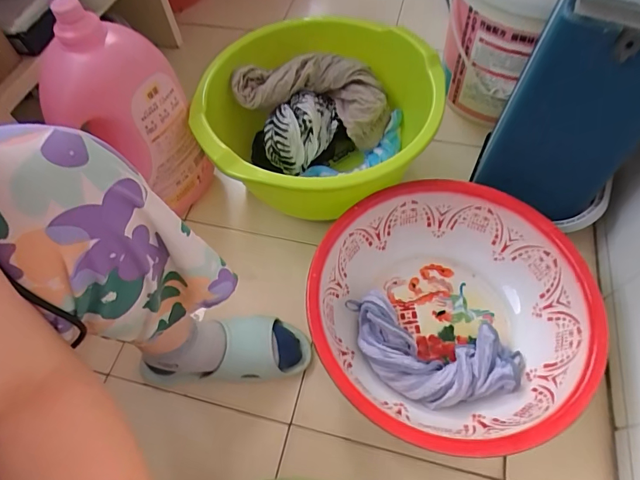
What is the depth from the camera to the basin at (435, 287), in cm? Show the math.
Opposite edges: (306, 317), (606, 317)
True span across the view ≈ 43.6 cm
Span in the image = 606 - 306 = 300 px
Focal length ≈ 420 px
Distance = focal length · true span / span in the image = 420 · 43.6 / 300 = 61.0 cm
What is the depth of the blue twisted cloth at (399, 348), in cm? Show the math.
Opposite edges: (345, 306), (522, 355)
True span across the view ≈ 26.4 cm
Span in the image = √((522 - 345)² + (355 - 306)²) = 184 px
Distance = focal length · true span / span in the image = 420 · 26.4 / 184 = 60.3 cm
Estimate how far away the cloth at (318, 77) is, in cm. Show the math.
Opposite edges: (235, 69), (386, 124)
True span across the view ≈ 29.9 cm
Span in the image = √((386 - 235)² + (124 - 69)²) = 161 px
Distance = focal length · true span / span in the image = 420 · 29.9 / 161 = 78.0 cm
